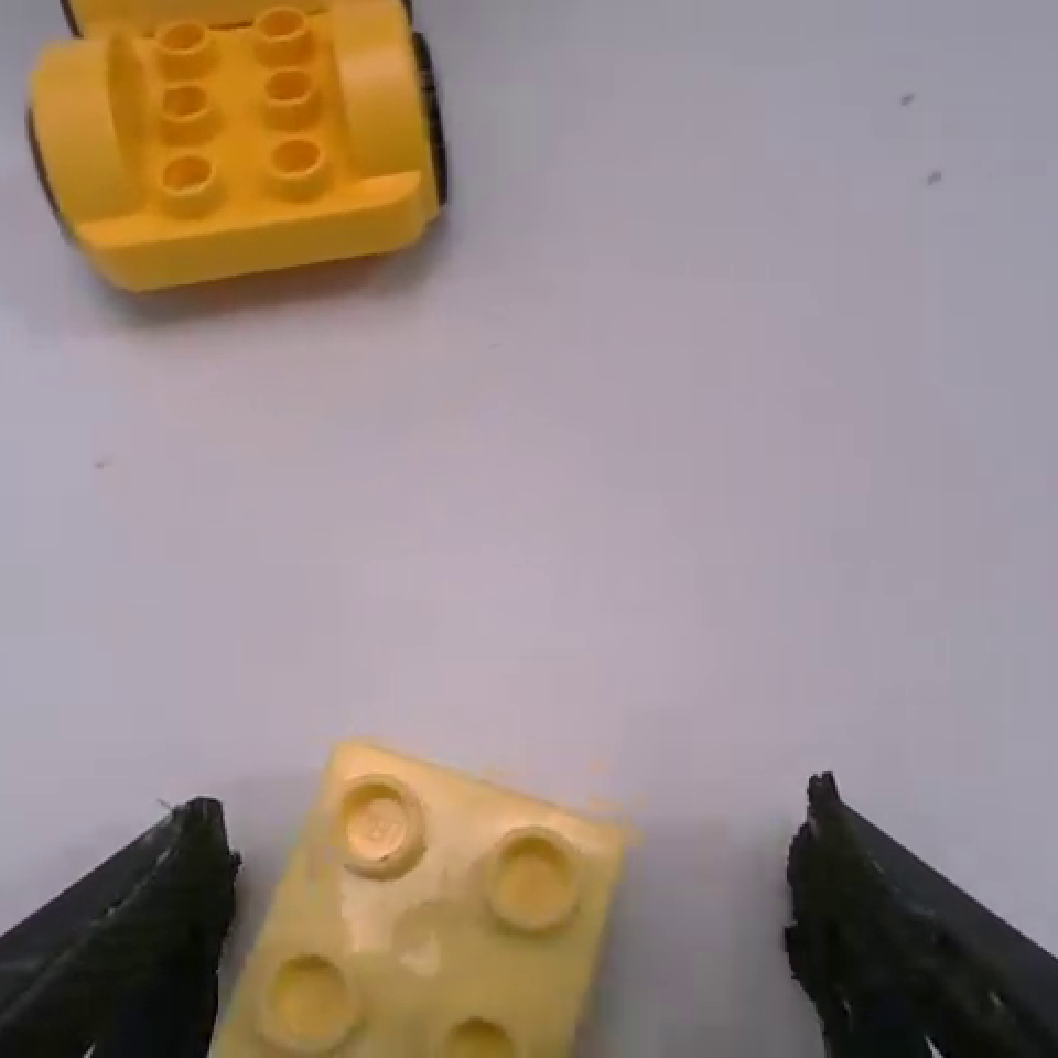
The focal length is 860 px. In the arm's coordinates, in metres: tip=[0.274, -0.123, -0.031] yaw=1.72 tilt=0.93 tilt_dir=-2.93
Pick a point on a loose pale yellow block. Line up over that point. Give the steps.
Loose pale yellow block: at (428, 915)
Going straight down, the gripper lands at: (505, 849)
Offset right in the picture: about -0.007 m
Offset up in the picture: about -0.007 m
Picture right, in the arm's axes = (cos(yaw), sin(yaw)) = (cos(1.72), sin(1.72)) = (-0.149, 0.989)
Picture up, in the arm's axes = (-sin(yaw), cos(yaw)) = (-0.989, -0.149)
Move = offset right * picture right + offset up * picture up = -0.007 * (-0.149, 0.989) + (-0.007) * (-0.989, -0.149) = (0.008, -0.006) m
Goal = tip + move = (0.274, -0.123) + (0.008, -0.006) = (0.282, -0.129) m
Distance to move = sqrt(0.008^2 + (-0.006)^2) = 0.010 m
Lined up before moving (within 0.02 m)? 0.010 < 0.02, so yes
